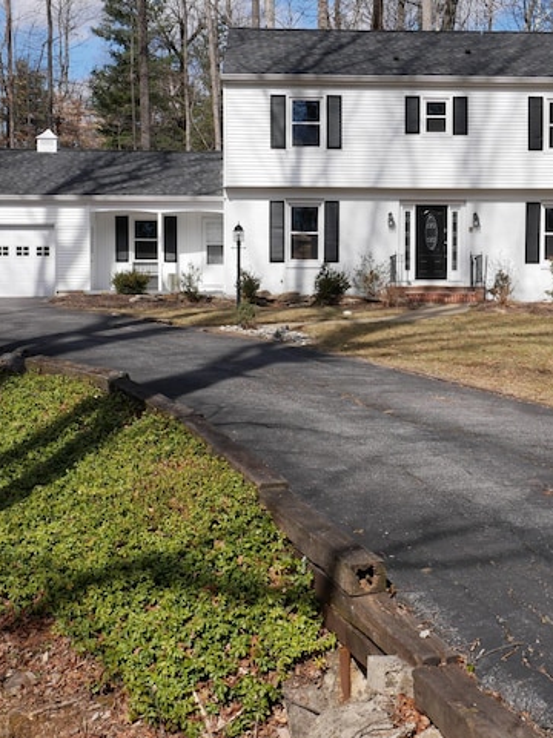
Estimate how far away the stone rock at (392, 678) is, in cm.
397.9
